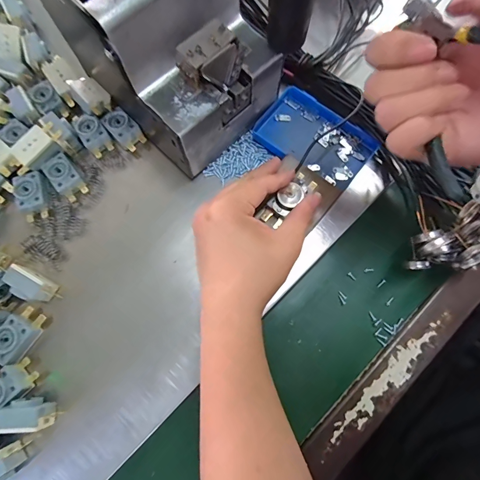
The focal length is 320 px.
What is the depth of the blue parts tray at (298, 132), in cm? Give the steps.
Endpoints: (267, 109), (359, 170)
Actual span ≈ 11.5 cm
Span in pixels = √((359 - 267)² + (170 - 109)²) = 110 px
Distance = focal length · actual span / span in pixels = 320 · 11.5 / 110 = 33.5 cm
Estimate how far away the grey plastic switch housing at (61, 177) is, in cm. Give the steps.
Endpoints: (47, 160), (76, 200)
Actual span ≈ 5.0 cm
Span in pixels = √((76 - 47)² + (200 - 160)²) = 49 px
Distance = focal length · actual span / span in pixels = 320 · 5.0 / 49 = 32.7 cm
